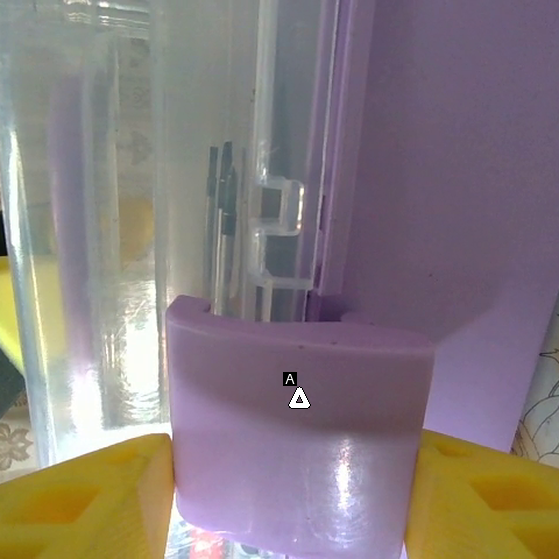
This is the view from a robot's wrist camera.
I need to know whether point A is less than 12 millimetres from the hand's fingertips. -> no
